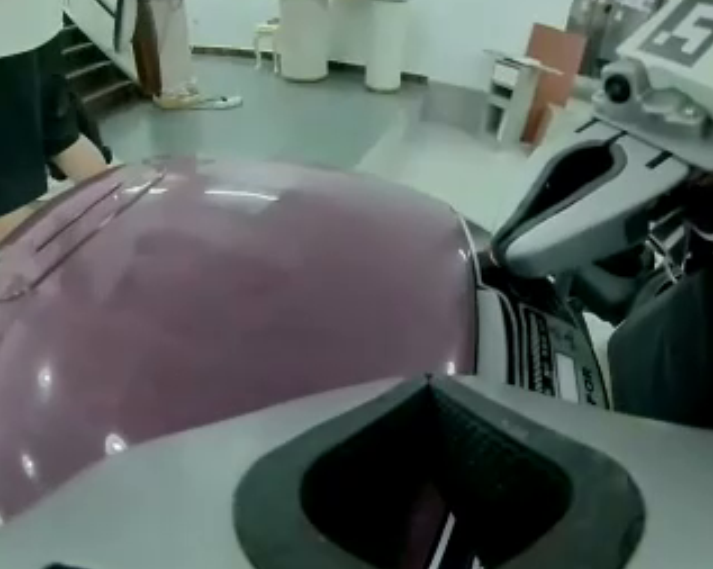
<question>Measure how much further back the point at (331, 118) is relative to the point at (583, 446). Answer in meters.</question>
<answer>1.97</answer>
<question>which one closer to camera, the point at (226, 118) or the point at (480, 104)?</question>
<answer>point at (226, 118)</answer>
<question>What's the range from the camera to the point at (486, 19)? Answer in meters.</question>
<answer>2.00</answer>
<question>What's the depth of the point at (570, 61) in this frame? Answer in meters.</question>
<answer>1.89</answer>
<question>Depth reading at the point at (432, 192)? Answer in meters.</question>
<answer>1.90</answer>
